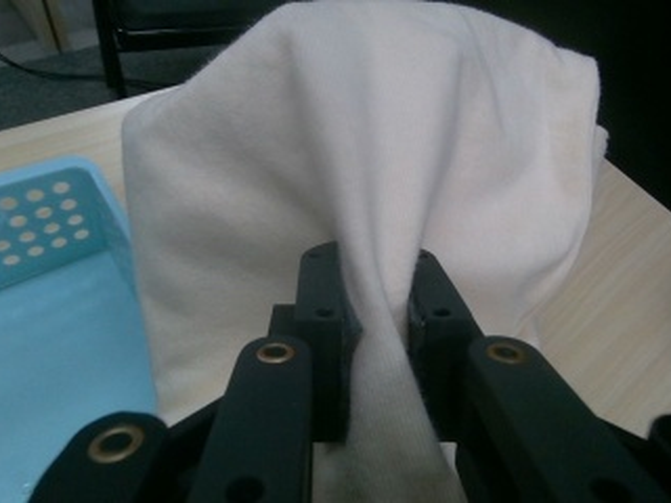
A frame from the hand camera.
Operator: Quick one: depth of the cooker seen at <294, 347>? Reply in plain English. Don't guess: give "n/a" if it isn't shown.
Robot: n/a
Operator: Point <311, 311> or point <269, 296>: which one is farther away from the camera? Reply in plain English.
Robot: Point <269, 296>, I'd say.
Operator: point <332, 313> or point <24, 281> nearer to camera
Reply in plain English.
Robot: Point <332, 313>, it seems.
